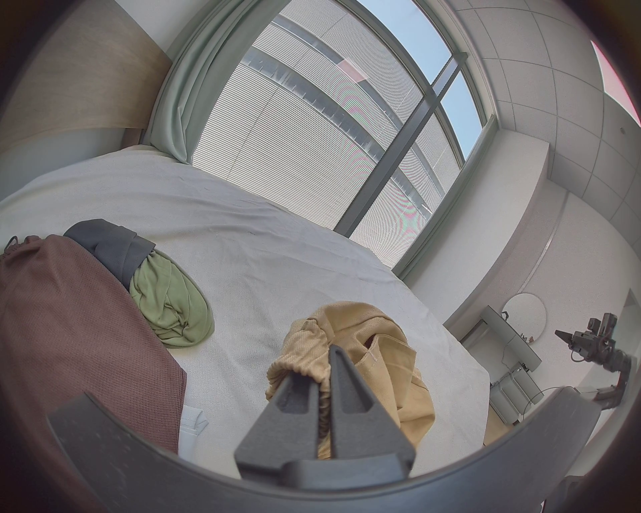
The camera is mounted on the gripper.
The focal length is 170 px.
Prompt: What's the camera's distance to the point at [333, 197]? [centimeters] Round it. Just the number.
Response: 139

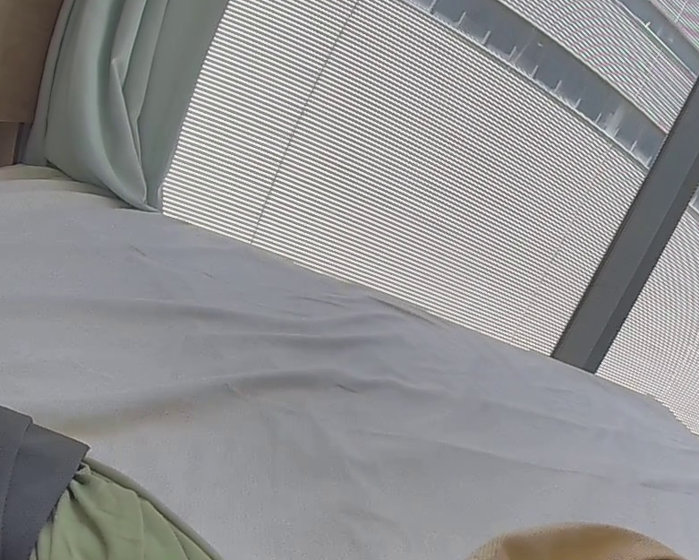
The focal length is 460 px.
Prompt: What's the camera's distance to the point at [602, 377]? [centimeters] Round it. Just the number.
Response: 137

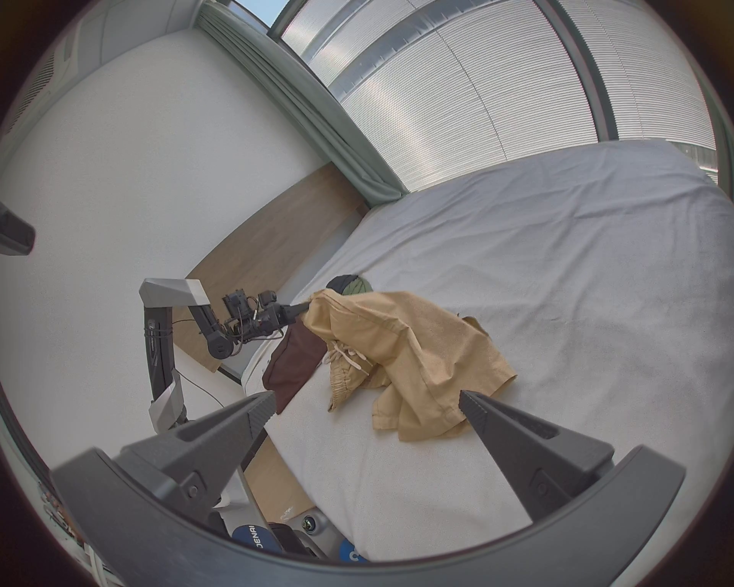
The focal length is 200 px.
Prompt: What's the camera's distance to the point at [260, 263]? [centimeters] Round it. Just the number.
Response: 96

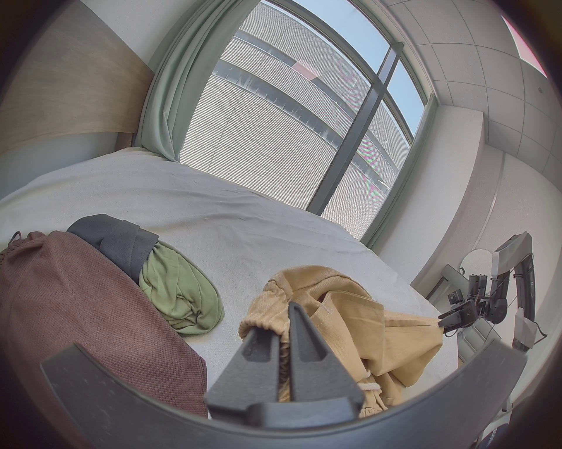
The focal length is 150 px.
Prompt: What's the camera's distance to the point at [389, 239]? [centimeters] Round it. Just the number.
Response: 179

